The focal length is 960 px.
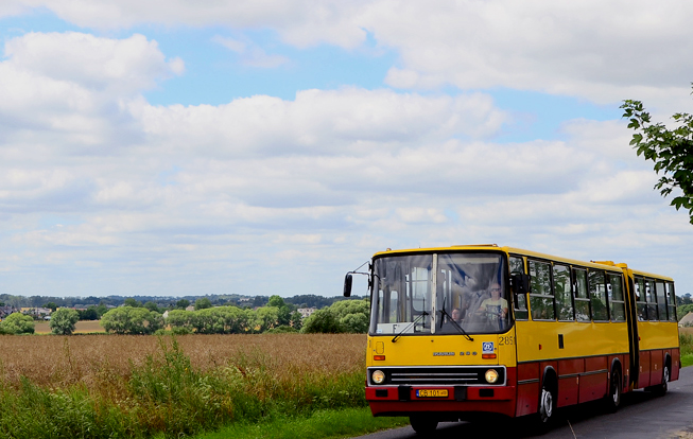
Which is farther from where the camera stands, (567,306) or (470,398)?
(567,306)

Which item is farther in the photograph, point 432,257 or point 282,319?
point 282,319

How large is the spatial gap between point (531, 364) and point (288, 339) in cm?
1923

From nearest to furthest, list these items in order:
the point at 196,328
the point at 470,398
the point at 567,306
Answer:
the point at 470,398
the point at 567,306
the point at 196,328

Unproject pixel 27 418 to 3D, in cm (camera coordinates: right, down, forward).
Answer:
(-437, 272, 1312)

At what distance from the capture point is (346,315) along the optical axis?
162ft

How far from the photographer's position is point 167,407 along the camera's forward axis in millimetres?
15133

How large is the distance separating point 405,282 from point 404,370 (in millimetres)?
1408

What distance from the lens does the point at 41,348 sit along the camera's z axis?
25901 millimetres

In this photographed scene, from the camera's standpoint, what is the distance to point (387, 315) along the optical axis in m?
15.4

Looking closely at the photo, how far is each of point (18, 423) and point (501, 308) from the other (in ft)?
23.7

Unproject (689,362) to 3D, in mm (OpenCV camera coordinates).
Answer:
(14668, 6109, 40985)

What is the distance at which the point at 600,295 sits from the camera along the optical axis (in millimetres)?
19409

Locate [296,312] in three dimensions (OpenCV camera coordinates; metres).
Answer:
(-3.54, 6.60, 68.00)

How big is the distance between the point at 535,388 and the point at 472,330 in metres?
1.61

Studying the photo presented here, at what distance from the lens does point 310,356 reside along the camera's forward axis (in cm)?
2242

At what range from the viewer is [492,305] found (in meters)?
14.9

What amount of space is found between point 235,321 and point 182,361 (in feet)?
167

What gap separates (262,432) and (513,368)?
4.05 meters

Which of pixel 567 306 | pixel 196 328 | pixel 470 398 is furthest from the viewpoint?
pixel 196 328

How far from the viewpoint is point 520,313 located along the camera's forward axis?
14982 millimetres

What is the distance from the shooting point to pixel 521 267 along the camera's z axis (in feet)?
50.3
